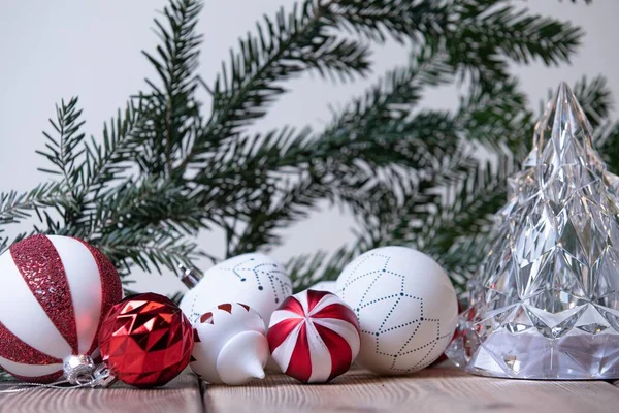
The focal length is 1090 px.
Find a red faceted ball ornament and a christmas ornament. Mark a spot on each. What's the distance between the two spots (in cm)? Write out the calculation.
Red faceted ball ornament: at (145, 340), depth: about 66.7 cm
Christmas ornament: at (399, 309), depth: about 72.1 cm
Difference in the image plane: about 16.1 cm
Depth difference = 72.1 - 66.7 = 5.4 cm
Distance = sqrt(difference in the image plane^2 + depth difference^2) = sqrt(16.1^2 + 5.4^2) = 17.0 cm
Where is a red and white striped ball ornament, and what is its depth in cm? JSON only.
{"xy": [314, 337], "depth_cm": 69.3}
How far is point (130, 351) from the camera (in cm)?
66.5
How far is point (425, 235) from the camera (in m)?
0.99
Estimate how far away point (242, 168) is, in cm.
88.6
